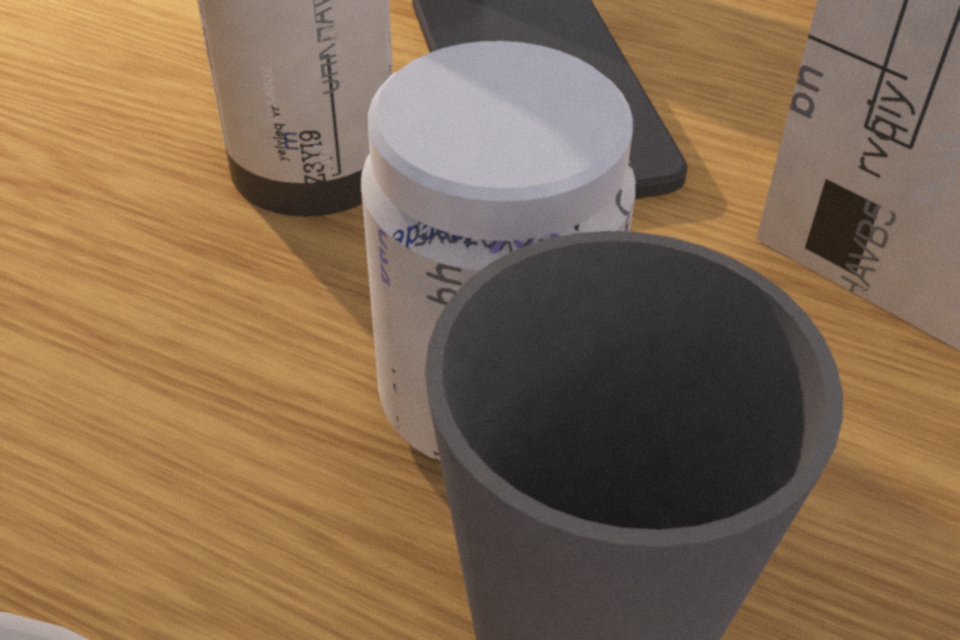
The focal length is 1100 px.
Need depth of the cup near (624, 435) from the camera. Use millimetres. No need to be exact.

250mm

Tell me: the spot at (195, 437) or the spot at (365, 200), which is nearer the camera?

the spot at (365, 200)

the depth at the spot at (742, 573)? Use millimetres. No need to be exact.

188mm

what depth is the spot at (473, 524) at
Use millimetres. No need to be exact.

192mm

From the camera, how far is the spot at (785, 106)? Use millimetres. No need to be exact.

428mm

Which of the spot at (506, 237) and the spot at (225, 525) is the camera farther from?

the spot at (225, 525)

If you stretched a string from the cup near (624, 435) straight to the spot at (365, 200), how long would it be? Use millimetres. No need to be exact.

82mm

how far between the spot at (473, 524) and the spot at (225, 525)
Use millimetres. No need to be exact.

122mm

